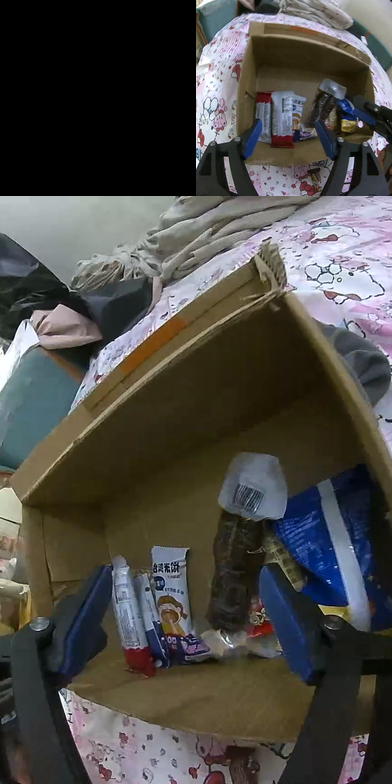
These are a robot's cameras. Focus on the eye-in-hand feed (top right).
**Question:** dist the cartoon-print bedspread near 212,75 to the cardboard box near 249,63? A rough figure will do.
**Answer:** Roughly 8 in.

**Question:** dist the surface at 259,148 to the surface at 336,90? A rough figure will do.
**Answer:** Roughly 9 in.

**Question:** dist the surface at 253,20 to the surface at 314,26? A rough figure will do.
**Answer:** Roughly 17 in.

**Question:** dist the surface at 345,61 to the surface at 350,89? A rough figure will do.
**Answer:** Roughly 4 in.

